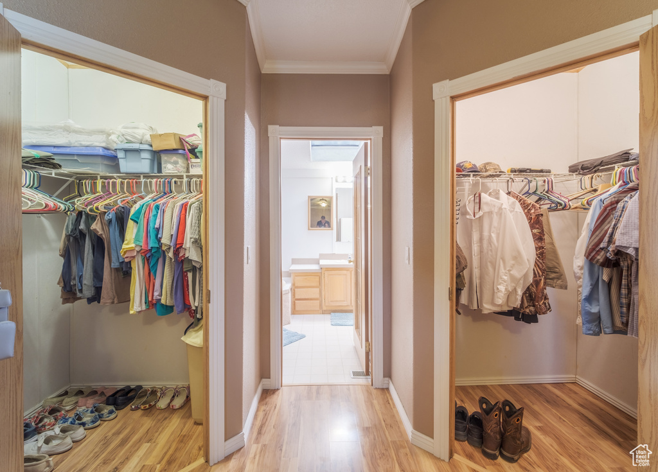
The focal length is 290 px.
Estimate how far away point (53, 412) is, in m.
1.96
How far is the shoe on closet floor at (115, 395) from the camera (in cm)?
216.6
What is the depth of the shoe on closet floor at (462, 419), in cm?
181.2
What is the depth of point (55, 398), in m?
2.12
